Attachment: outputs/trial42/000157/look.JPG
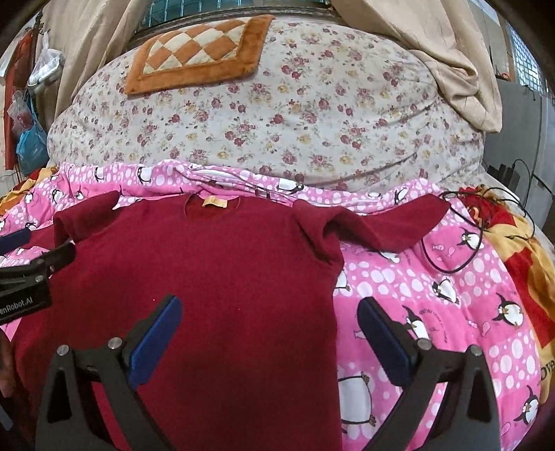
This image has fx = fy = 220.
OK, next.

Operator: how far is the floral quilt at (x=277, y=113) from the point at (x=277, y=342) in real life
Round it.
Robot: 46 cm
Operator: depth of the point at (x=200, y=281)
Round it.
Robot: 21 cm
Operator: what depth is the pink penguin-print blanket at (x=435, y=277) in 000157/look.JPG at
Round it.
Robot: 25 cm
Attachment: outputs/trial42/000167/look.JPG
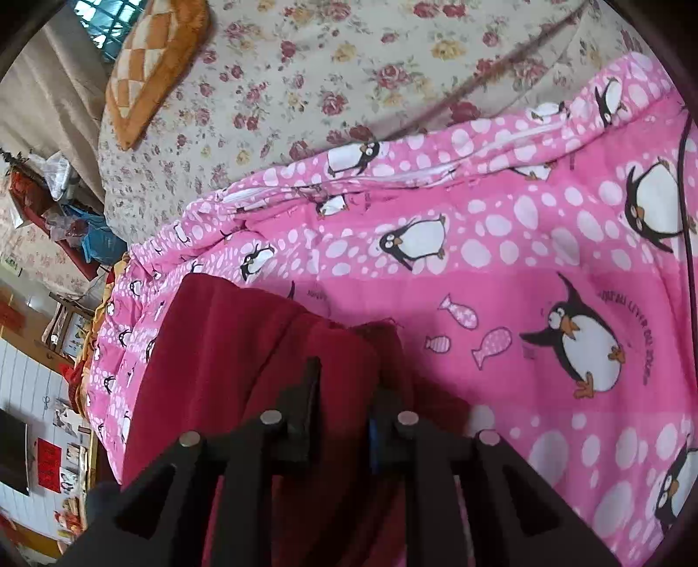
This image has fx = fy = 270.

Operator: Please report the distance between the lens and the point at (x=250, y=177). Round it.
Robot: 27 cm
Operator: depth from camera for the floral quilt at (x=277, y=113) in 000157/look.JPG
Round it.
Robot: 45 cm
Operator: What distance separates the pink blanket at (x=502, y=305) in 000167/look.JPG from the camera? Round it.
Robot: 11 cm
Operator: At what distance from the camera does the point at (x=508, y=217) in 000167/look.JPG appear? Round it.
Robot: 14 cm
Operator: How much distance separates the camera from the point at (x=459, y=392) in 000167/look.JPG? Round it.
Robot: 10 cm
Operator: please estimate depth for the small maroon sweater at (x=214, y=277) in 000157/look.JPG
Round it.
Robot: 21 cm
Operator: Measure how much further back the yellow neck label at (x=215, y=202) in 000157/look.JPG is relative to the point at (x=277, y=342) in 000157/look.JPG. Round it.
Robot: 23 cm
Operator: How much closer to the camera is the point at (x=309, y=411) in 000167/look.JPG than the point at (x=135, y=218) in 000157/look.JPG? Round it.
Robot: 25 cm
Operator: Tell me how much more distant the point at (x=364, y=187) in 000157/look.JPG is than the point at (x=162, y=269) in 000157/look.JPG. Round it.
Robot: 20 cm
